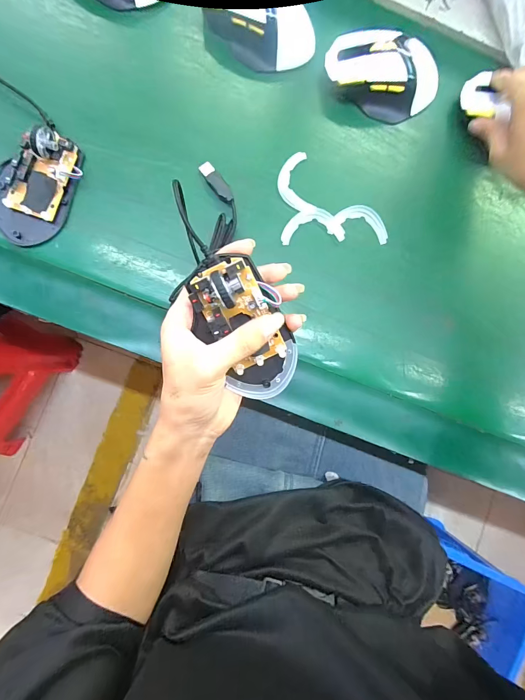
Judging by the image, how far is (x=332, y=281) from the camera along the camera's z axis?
0.330 m

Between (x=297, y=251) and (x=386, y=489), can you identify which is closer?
(x=297, y=251)

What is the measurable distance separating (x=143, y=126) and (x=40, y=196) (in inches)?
4.84

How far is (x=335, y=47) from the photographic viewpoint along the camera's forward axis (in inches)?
12.88

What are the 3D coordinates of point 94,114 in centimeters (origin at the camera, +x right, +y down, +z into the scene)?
(-16.6, -23.3, 31.8)

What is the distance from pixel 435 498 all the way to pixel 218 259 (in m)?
1.305

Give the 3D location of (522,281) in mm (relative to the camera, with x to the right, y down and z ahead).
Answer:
(286, -76, 354)

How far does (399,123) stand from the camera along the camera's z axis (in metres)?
0.346

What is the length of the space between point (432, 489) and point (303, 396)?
1133mm

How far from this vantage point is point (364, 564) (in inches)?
13.08

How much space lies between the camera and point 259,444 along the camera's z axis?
38.3 cm

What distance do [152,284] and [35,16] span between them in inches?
11.10

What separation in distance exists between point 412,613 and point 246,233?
1.405 ft

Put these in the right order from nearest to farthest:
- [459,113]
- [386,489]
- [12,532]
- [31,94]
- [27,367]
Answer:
[31,94]
[459,113]
[386,489]
[27,367]
[12,532]

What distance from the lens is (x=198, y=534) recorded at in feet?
1.072

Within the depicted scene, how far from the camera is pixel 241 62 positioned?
1.080 feet

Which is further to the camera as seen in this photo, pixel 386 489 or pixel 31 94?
pixel 386 489

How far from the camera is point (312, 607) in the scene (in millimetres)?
251

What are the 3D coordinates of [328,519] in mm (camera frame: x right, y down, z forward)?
(68, 174, 330)

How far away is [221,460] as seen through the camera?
1.161 ft

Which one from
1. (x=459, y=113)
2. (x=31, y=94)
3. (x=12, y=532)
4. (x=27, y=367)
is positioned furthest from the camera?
(x=12, y=532)

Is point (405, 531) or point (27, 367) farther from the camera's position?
point (27, 367)

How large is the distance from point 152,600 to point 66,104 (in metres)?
0.475
